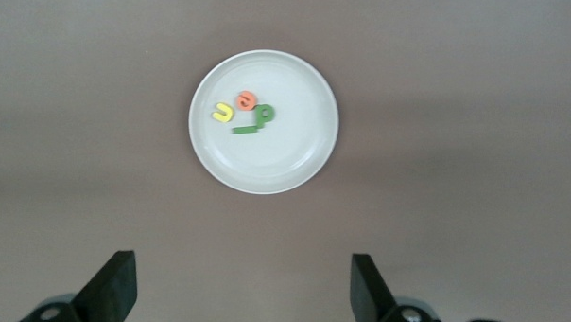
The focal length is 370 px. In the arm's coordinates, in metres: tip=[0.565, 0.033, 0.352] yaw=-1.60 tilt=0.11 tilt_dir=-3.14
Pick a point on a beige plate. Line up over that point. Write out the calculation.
Beige plate: pixel (287, 169)
Where the gripper would land: (259, 115)
Gap right in the image ≈ 0.039 m
Gap up in the image ≈ -0.079 m
Image right, in the arm's axes = (cos(yaw), sin(yaw)) = (cos(-1.60), sin(-1.60)) = (-0.029, -1.000)
Image up, in the arm's axes = (-sin(yaw), cos(yaw)) = (1.000, -0.029)
Move = gap right * image right + gap up * image up = 0.039 * (-0.029, -1.000) + (-0.079) * (1.000, -0.029) = (-0.080, -0.037) m
New position = tip + move = (0.565, 0.033) + (-0.080, -0.037) = (0.485, -0.004) m
Distance to move = sqrt((-0.080)^2 + (-0.037)^2) = 0.088 m
Lined up before moving (within 0.02 m)? 0.088 >= 0.02, so no
